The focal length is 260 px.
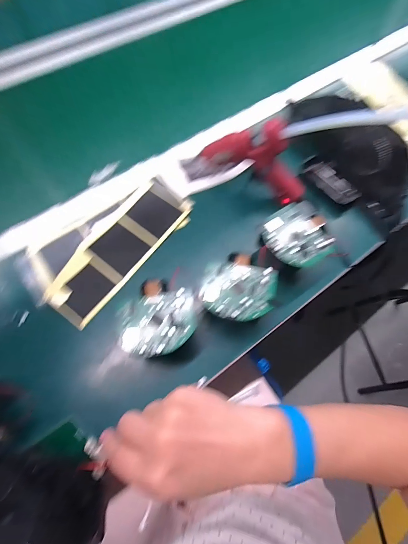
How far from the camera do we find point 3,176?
647 mm

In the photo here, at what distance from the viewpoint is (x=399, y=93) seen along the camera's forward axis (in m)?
0.579

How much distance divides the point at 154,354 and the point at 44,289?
220 millimetres

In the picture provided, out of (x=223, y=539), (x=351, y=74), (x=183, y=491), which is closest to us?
(x=183, y=491)

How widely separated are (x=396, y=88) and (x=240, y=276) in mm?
630

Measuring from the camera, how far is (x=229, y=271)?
0.344m

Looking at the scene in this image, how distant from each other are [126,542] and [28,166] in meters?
0.911

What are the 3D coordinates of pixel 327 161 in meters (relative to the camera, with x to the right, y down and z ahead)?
(0.233, -0.209, 0.484)

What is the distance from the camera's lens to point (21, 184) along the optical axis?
710mm

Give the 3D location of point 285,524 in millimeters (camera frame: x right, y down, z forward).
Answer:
(90, 279, 283)

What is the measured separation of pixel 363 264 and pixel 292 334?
0.341 meters

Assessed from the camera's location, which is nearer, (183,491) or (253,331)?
(183,491)

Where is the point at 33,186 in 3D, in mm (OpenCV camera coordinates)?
(-503, -254, 758)

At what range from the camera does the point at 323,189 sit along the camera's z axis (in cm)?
46.8

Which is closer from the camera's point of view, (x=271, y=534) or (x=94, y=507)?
(x=94, y=507)

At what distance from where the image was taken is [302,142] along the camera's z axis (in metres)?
0.463

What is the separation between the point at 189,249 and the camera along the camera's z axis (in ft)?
1.445

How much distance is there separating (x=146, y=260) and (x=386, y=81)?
0.695 meters

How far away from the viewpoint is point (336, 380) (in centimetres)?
101.7

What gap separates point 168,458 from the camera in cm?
14.9

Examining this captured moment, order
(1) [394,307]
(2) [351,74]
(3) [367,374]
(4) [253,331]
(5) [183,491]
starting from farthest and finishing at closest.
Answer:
(1) [394,307] > (3) [367,374] > (2) [351,74] > (4) [253,331] > (5) [183,491]

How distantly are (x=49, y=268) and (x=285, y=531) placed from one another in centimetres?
45.8

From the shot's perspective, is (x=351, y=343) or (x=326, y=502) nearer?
(x=326, y=502)
